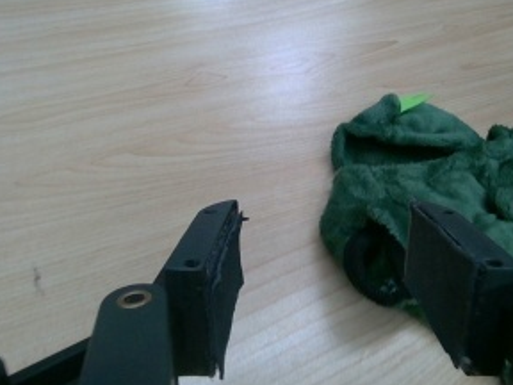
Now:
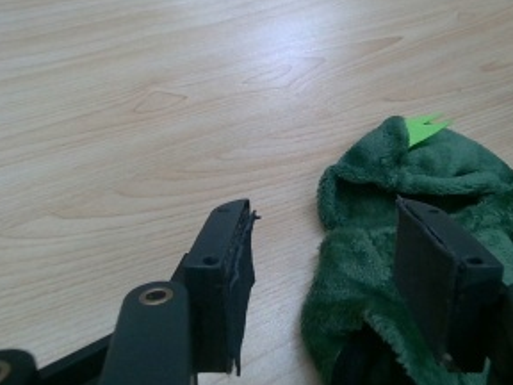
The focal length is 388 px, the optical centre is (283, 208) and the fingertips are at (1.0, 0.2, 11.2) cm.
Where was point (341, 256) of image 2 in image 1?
[349, 182]
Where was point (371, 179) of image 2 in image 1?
[372, 132]
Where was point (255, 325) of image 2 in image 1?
[276, 235]
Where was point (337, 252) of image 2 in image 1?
[346, 180]
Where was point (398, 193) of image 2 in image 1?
[392, 145]
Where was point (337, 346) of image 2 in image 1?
[347, 235]
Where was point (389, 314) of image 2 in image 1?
[384, 206]
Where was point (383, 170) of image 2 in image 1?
[381, 127]
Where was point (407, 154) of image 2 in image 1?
[399, 116]
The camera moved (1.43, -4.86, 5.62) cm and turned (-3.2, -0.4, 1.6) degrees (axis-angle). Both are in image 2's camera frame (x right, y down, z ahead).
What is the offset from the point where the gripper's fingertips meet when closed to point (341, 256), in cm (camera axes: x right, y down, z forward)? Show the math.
Same point in image 1: (349, 182)
Lens distortion: small
With the camera's turn undone = (349, 182) rotated by (3.2, 0.4, -1.6) degrees = (351, 158)
Parallax in y = 158 - 256 = -98 px
Pixels from centre = 158 - 208 = -50 px
Depth = (focal length × move down - pixels from centre × move ahead) / parallax = (388 × (-4.86) - (-50) × 5.62) / (-98) = (-1885.68 - (-281)) / (-98) = -1604.68 / (-98) = 16.4 cm
Right of the camera = (x - centre x) × depth / focal length = (341 - 283) × 16.4 / 388 = 2.5 cm
Down from the camera = (y - centre y) × depth / focal length = (256 - 208) × 16.4 / 388 = 2.0 cm
Offset = (right, down, depth) - fingertips = (2.5, 2.0, 16.4) - (1.0, 0.2, 11.2) = (1.5, 1.8, 5.2) cm
Is that point where the fingertips would close? no
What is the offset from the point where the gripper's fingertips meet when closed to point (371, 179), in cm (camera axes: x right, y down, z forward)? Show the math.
Same point in image 1: (372, 132)
Lens distortion: small
With the camera's turn undone = (372, 132) rotated by (3.2, 0.4, -1.6) degrees = (374, 107)
Parallax in y = 107 - 179 = -72 px
Pixels from centre = 107 - 208 = -101 px
Depth = (focal length × move down - pixels from centre × move ahead) / parallax = (388 × (-4.86) - (-101) × 5.62) / (-72) = (-1885.68 - (-567.62)) / (-72) = -1318.06 / (-72) = 18.3 cm
Right of the camera = (x - centre x) × depth / focal length = (371 - 283) × 18.3 / 388 = 4.2 cm
Down from the camera = (y - centre y) × depth / focal length = (179 - 208) × 18.3 / 388 = -1.4 cm
Offset = (right, down, depth) - fingertips = (4.2, -1.4, 18.3) - (1.0, 0.2, 11.2) = (3.2, -1.6, 7.1) cm
Is that point where the fingertips would close? no
